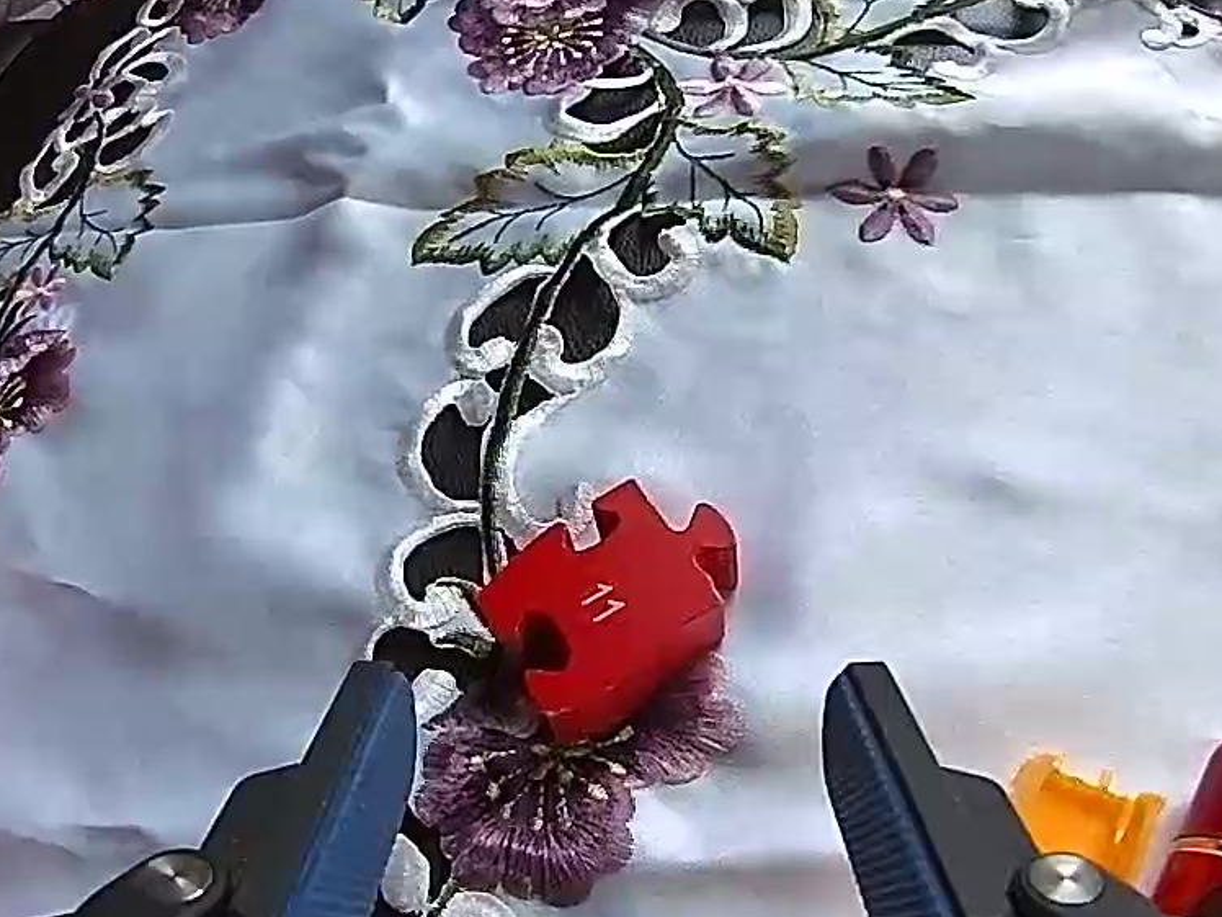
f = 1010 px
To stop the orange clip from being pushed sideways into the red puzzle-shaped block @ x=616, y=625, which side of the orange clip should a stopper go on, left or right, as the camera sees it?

Left

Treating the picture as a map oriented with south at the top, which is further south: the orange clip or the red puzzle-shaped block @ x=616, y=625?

The red puzzle-shaped block

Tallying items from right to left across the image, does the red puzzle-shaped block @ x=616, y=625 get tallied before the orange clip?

No

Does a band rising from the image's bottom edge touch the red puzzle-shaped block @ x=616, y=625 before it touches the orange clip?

No

